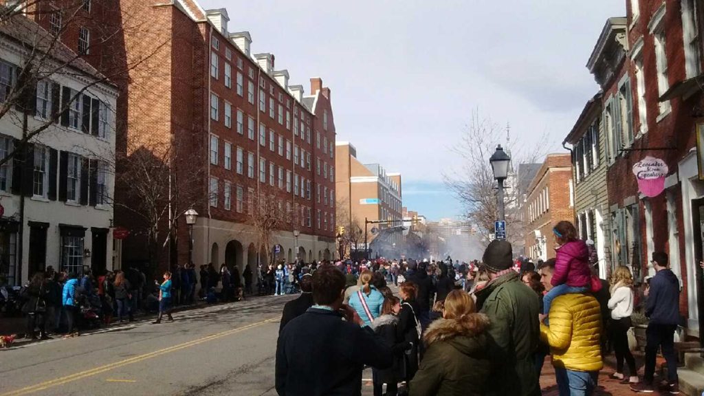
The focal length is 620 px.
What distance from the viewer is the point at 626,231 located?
663 inches

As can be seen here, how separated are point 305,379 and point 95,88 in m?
27.2

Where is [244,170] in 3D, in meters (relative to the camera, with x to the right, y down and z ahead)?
(-7.68, -1.99, 44.03)

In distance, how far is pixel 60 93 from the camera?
75.5 ft

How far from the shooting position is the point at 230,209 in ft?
136

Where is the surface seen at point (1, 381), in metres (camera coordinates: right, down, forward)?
(-5.45, 2.86, 9.59)

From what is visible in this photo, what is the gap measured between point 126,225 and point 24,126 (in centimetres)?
1650

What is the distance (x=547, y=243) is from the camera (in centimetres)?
3544

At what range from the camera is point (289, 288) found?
36.2m

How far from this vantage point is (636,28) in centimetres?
1484

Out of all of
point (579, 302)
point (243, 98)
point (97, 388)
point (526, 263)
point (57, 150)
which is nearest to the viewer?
point (579, 302)

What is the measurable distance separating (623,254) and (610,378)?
9074 millimetres

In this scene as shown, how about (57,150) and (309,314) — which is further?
(57,150)

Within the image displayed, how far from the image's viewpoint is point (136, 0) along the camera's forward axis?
115ft

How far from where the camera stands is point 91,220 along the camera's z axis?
2734 cm

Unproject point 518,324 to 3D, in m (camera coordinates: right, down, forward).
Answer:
(1.15, 0.88, 4.27)

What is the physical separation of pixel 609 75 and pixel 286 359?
17.1 meters

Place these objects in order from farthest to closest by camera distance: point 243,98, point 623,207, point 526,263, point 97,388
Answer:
point 243,98
point 623,207
point 526,263
point 97,388

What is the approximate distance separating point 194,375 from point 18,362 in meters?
4.23

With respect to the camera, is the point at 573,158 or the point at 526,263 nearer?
the point at 526,263

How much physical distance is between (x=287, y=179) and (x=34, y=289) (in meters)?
37.5

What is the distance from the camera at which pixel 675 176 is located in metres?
12.0

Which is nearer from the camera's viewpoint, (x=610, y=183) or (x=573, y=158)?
(x=610, y=183)
